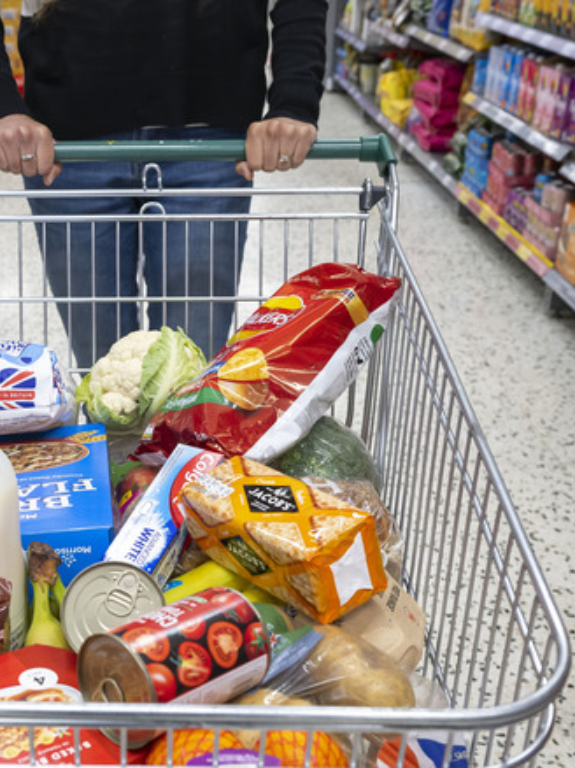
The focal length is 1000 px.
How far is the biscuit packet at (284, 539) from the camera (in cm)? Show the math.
Edges: (194, 480), (384, 590)
Actual span ≈ 22.8 cm
Span in the image = sqrt((384 - 194)^2 + (590 - 480)^2) = 220 px
Distance from the camera = focal length * actual span / span in the image = 1000 * 22.8 / 220 = 103.6 cm
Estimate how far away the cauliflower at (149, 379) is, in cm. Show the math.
Edges: (90, 420), (184, 333)
Actual span ≈ 19.1 cm
Span in the image = sqrt((184 - 90)^2 + (420 - 333)^2) = 128 px
Distance from the camera = focal length * actual span / span in the image = 1000 * 19.1 / 128 = 149.2 cm
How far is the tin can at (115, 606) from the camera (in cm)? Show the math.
Edges: (61, 628), (154, 578)
Actual span ≈ 10.5 cm
Span in the image = sqrt((154 - 61)^2 + (628 - 578)^2) = 106 px
Distance from the camera = focal length * actual span / span in the image = 1000 * 10.5 / 106 = 99.1 cm
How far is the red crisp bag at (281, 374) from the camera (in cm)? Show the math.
Edges: (354, 264), (158, 464)
Actual span ≈ 36.4 cm
Span in the image = sqrt((354 - 158)^2 + (464 - 264)^2) = 280 px
Distance from the camera = focal length * actual span / span in the image = 1000 * 36.4 / 280 = 130.0 cm
